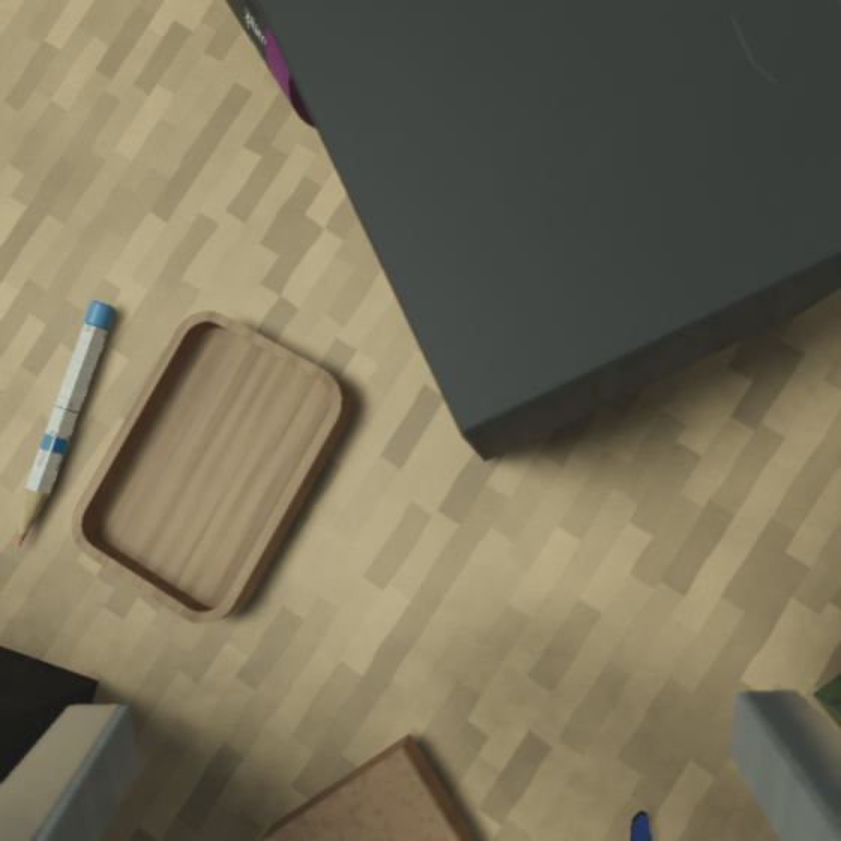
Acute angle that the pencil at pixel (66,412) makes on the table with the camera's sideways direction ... 72°
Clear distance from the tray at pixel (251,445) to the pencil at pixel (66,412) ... 1.7 cm
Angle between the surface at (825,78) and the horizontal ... 0°
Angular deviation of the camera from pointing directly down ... 10°
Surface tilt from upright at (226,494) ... 90°
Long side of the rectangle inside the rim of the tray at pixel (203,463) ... 8.6 cm
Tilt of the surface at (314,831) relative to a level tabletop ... 0°
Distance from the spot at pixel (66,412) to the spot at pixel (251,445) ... 6.9 cm
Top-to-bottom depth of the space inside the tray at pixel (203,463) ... 1.0 cm
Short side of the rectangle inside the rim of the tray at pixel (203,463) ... 5.8 cm
